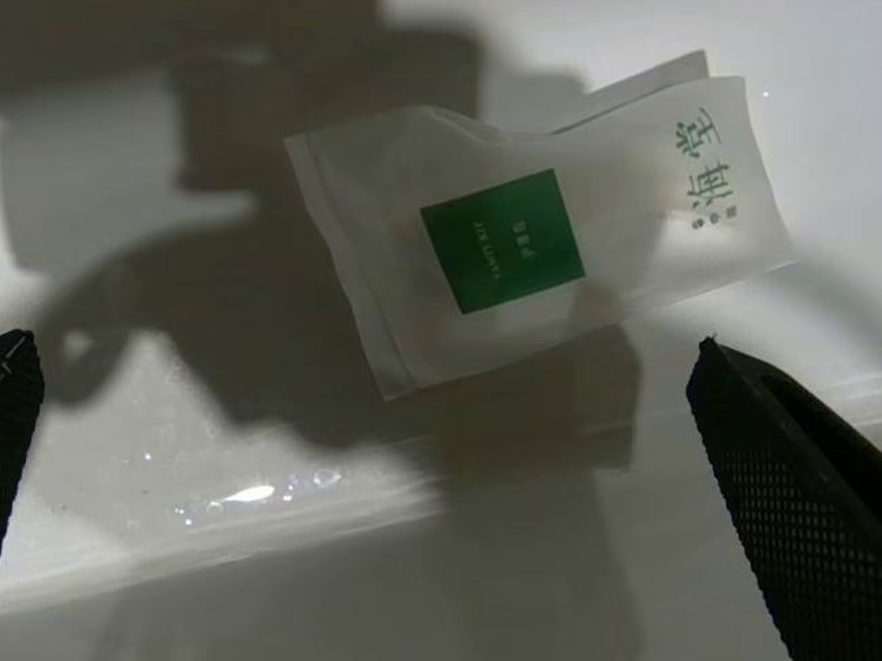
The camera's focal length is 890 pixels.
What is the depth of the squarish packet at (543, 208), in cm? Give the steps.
Actual span ≈ 8.9 cm
Opposite edges: (338, 269), (756, 145)
Span in the image = √((756 − 338)² + (269 − 145)²) = 436 px
Distance = focal length × actual span / span in the image = 890 × 8.9 / 436 = 18.2 cm
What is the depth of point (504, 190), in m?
0.18
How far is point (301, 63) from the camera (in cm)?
18.7
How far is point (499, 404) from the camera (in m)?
0.22
